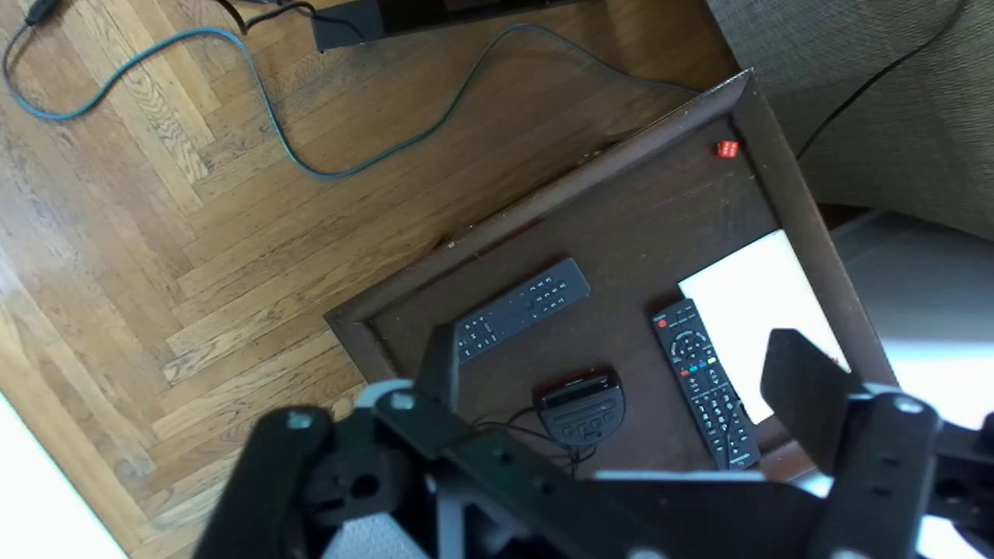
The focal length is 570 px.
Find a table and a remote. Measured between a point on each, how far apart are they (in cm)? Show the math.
Table: pixel (660, 221), depth ≈ 61.4 cm
Remote: pixel (533, 307), depth ≈ 61.1 cm
Offset across the image ≈ 16.6 cm
Depth offset = 61.4 - 61.1 = 0.3 cm
Straight-line distance = √(offset across the image² + depth offset²) = √(16.6² + 0.3²) = 16.6 cm
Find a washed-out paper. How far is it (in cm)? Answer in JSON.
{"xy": [766, 311], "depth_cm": 63.1}
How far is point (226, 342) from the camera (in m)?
1.359
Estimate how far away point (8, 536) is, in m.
1.422
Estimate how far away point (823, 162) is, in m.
1.062
